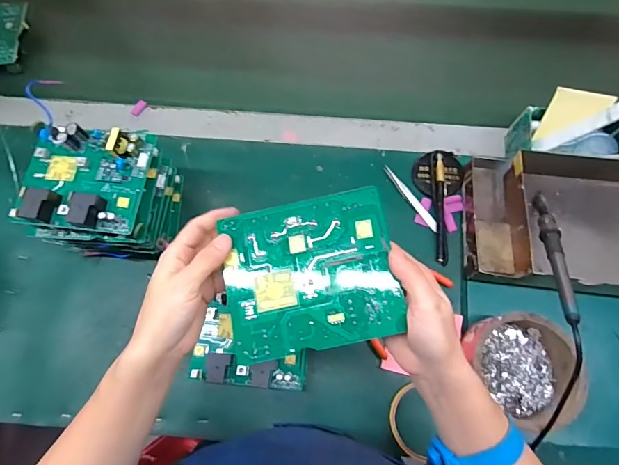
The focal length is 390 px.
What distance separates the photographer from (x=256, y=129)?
1.881 feet

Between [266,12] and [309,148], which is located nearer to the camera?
[309,148]

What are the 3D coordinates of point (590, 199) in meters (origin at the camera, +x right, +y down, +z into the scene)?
(0.371, -0.044, 0.515)

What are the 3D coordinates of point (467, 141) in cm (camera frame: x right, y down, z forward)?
(23.0, -13.2, 56.8)

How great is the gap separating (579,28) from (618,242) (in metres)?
0.454

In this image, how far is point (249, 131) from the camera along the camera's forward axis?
1.883 feet

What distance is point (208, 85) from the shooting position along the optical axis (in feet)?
2.259

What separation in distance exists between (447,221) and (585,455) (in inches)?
12.29

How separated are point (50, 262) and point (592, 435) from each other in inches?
27.44

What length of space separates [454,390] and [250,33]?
639 mm

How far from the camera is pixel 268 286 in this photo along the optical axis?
0.985 ft

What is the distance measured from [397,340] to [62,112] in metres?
0.571

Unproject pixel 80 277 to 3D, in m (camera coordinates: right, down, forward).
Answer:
(-0.292, 0.057, 0.496)

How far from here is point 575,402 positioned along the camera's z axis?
1.357 ft

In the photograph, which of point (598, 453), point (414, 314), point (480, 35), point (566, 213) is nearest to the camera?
point (414, 314)

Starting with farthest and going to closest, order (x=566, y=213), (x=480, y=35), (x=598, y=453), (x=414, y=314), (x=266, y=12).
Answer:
(x=480, y=35) → (x=266, y=12) → (x=566, y=213) → (x=598, y=453) → (x=414, y=314)

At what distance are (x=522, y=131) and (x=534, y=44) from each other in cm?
36.8

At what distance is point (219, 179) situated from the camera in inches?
21.71

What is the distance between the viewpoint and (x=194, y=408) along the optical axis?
18.15 inches

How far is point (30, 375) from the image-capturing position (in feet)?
1.542

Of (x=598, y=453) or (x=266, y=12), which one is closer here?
(x=598, y=453)

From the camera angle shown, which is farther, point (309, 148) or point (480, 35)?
point (480, 35)

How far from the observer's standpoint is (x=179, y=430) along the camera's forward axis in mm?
456
